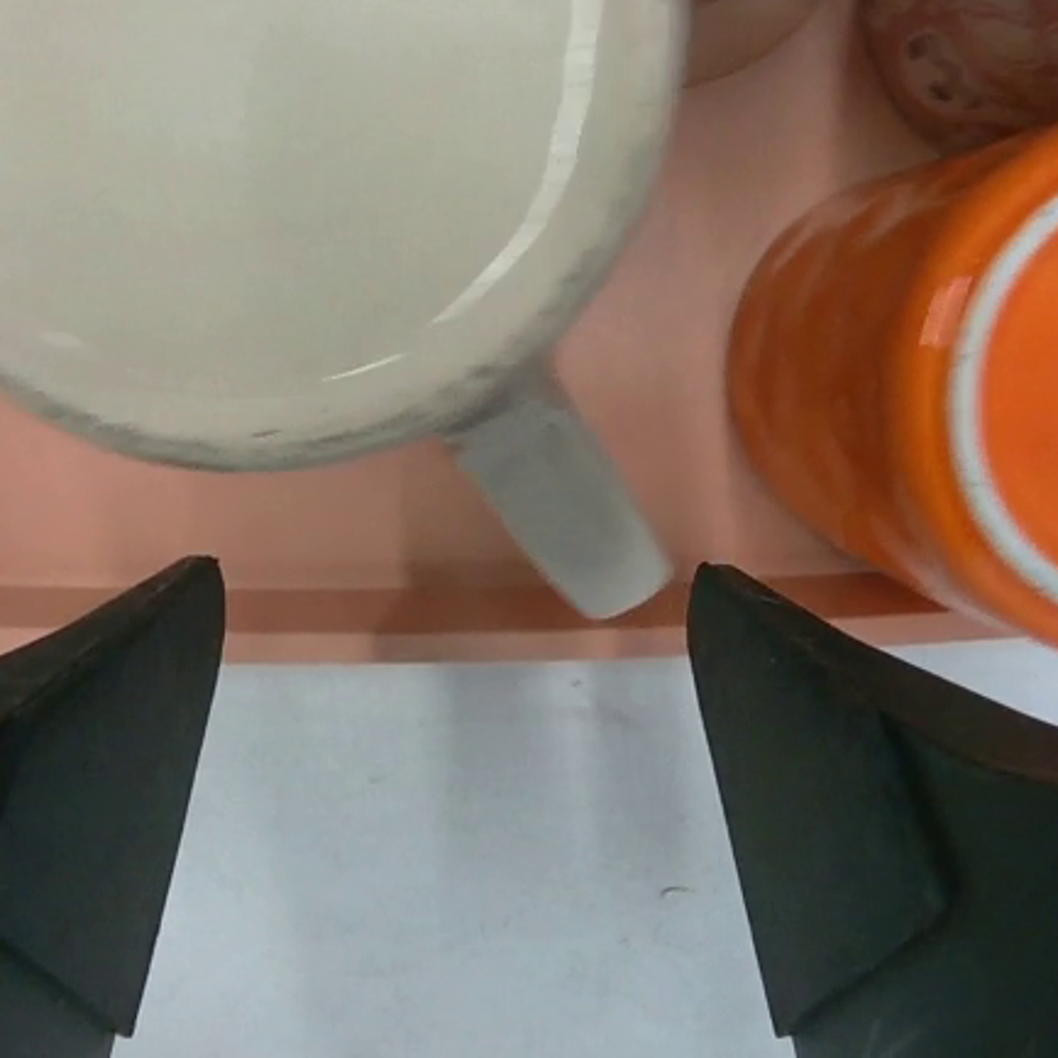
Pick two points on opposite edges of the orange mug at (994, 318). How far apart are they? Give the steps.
True span ≈ 7.1 cm
Opposite edges: (994, 145), (994, 619)
Apparent span = 619 − 145 = 474 px
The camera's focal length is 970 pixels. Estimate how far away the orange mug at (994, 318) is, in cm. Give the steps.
Depth = focal length × true span ÷ apparent span = 970 × 7.1 ÷ 474 = 14.5 cm
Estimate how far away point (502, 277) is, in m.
0.08
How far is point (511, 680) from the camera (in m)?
0.25
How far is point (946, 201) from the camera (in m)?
0.14
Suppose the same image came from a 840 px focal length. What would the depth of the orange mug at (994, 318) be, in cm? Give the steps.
Depth = focal length × true span ÷ apparent span = 840 × 7.1 ÷ 474 = 12.6 cm
